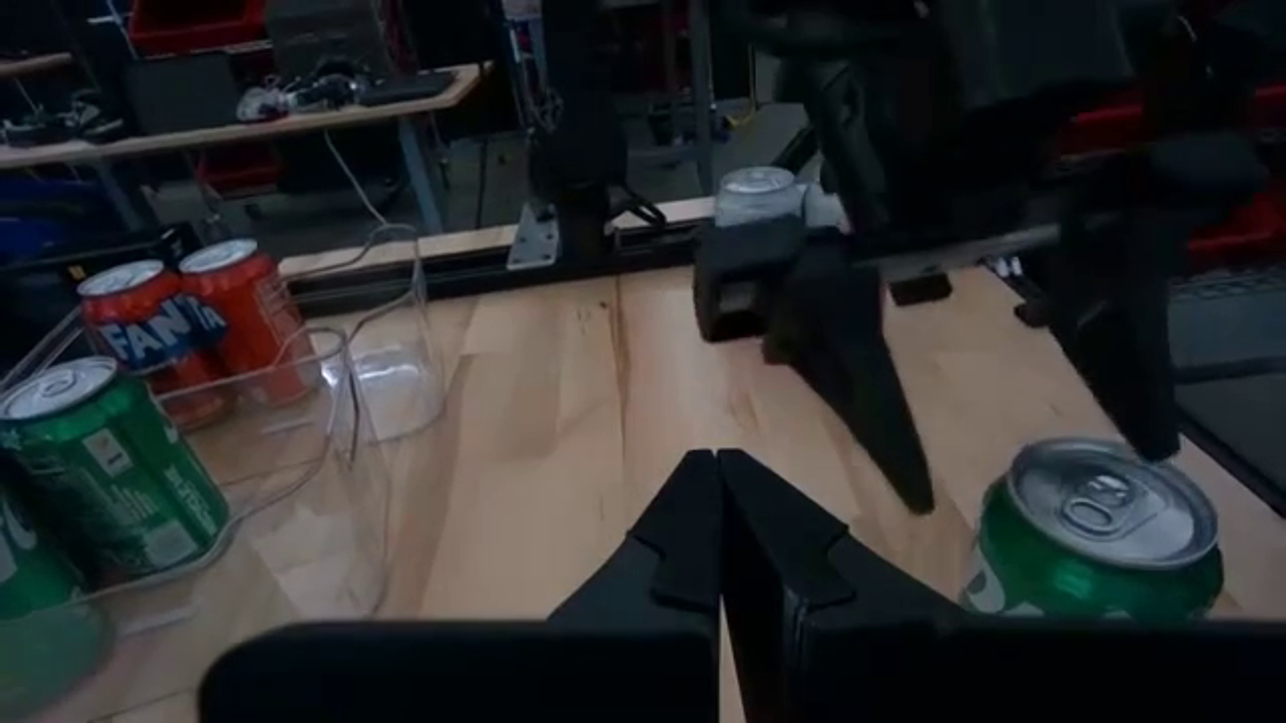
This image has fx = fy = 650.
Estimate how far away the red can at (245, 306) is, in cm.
49.6
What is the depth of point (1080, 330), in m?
0.227
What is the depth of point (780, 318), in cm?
22.2
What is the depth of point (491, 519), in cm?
40.0
